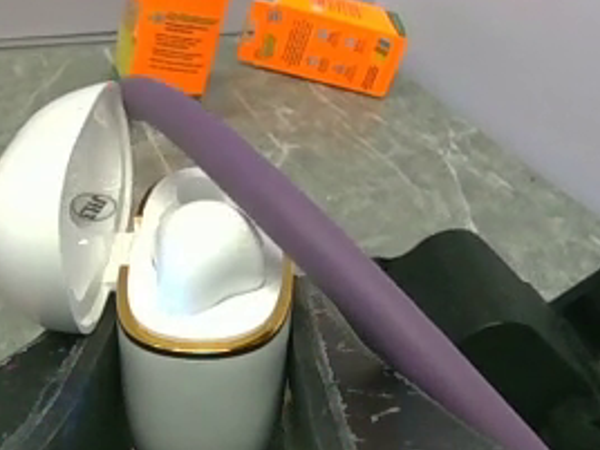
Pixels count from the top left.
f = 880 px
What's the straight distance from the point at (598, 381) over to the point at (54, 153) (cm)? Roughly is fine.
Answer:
I get 19 cm.
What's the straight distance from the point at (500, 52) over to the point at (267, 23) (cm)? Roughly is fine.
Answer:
I get 26 cm.
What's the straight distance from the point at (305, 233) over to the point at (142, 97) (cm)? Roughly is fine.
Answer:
I get 4 cm.
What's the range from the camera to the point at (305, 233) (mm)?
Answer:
It's about 108 mm away.
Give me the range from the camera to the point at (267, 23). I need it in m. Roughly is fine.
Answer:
0.86 m.
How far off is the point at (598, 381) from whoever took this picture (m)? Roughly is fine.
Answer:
It's 0.25 m away.
